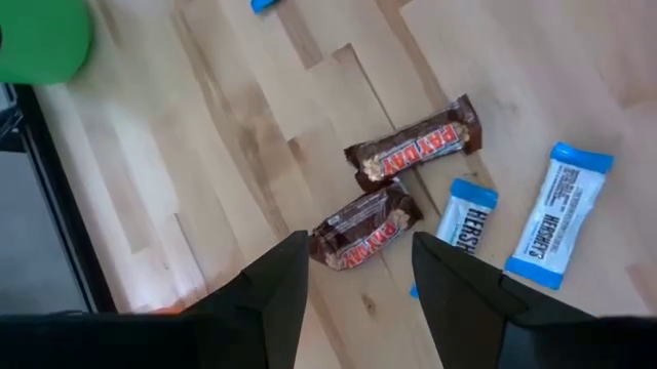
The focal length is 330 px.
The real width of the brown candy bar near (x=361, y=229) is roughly 4.1 cm.
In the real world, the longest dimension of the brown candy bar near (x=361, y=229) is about 8.8 cm.
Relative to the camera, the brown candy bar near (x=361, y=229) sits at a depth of 25.2 cm.
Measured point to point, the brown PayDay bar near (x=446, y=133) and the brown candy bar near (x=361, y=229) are 9.2 cm apart.
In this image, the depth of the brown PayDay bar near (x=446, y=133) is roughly 23.0 cm.
